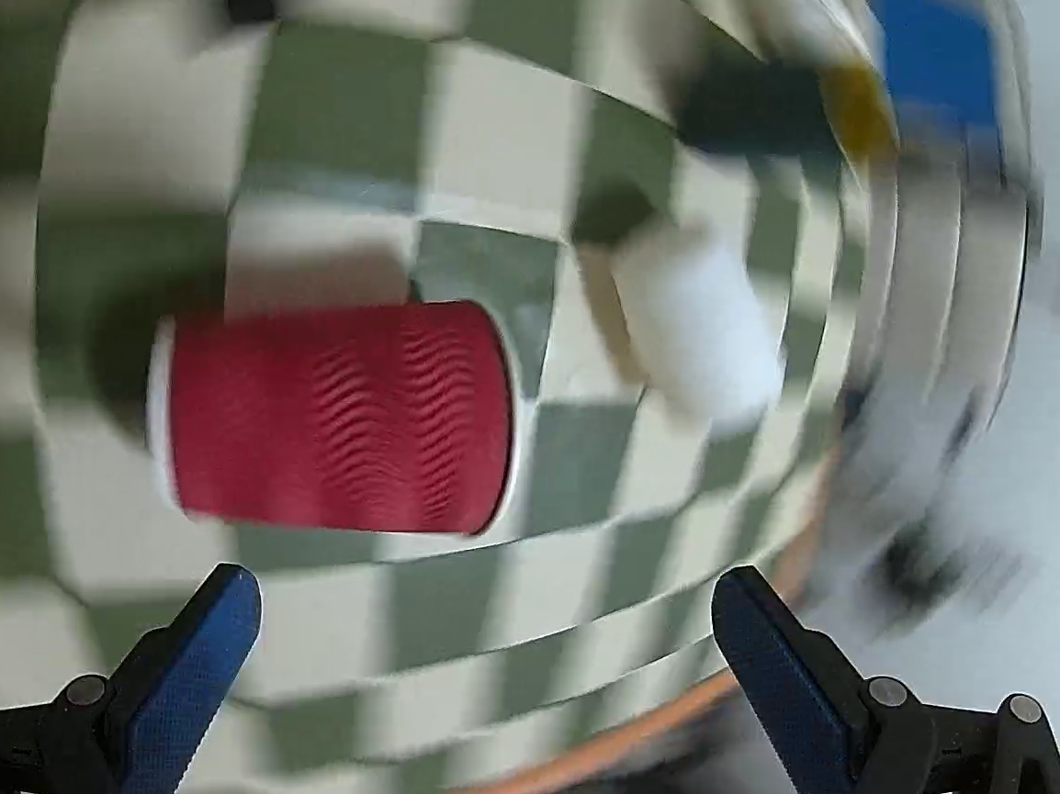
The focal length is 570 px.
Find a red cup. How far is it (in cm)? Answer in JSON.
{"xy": [336, 416], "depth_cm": 15.5}
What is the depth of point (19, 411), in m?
0.159
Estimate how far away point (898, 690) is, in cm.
6.0
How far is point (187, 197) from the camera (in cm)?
16.8
